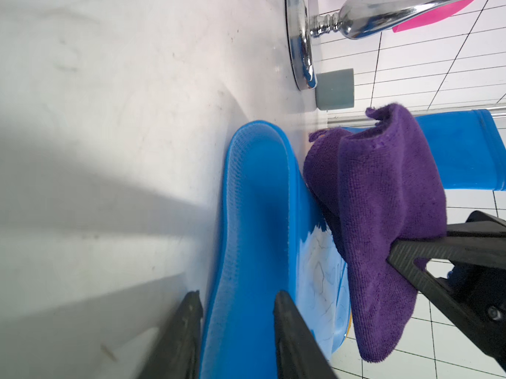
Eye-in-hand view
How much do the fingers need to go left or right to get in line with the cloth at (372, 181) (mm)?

The side offset from the fingertips to the cloth at (372, 181) works out to 79 mm to the right.

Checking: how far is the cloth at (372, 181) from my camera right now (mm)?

The distance from the camera to the cloth at (372, 181) is 135 mm.

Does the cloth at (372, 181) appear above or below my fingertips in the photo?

The cloth at (372, 181) appears above the fingertips in the photo.

